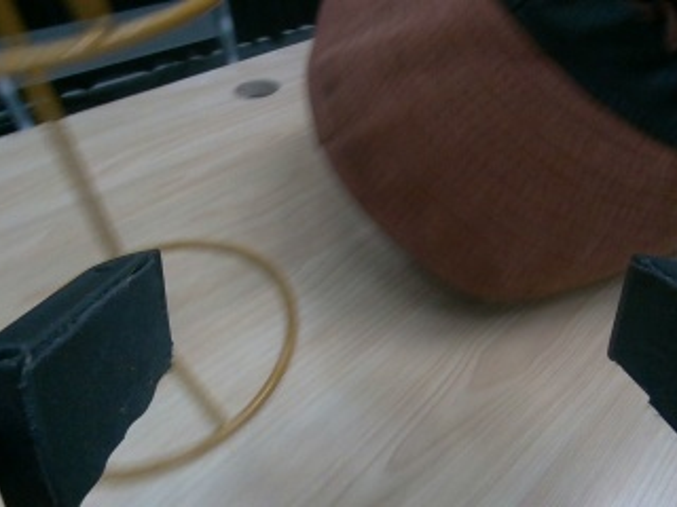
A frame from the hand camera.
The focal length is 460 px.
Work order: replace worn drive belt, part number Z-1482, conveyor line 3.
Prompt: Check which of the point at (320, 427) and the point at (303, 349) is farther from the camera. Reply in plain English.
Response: The more distant is the point at (303, 349).

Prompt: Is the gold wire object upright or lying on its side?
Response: The gold wire object is standing upright.

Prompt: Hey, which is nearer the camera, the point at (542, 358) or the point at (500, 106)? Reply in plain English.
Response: The point at (500, 106) is in front.

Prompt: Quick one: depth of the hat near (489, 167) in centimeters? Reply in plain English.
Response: Depth: 20.9 cm.

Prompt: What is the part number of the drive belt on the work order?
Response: Z-1482

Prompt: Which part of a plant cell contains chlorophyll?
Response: The chloroplast

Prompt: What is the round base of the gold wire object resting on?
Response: A light wooden tabletop

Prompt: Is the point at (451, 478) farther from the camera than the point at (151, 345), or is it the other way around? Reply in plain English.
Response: That would be the point at (451, 478).

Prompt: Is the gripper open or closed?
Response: Open

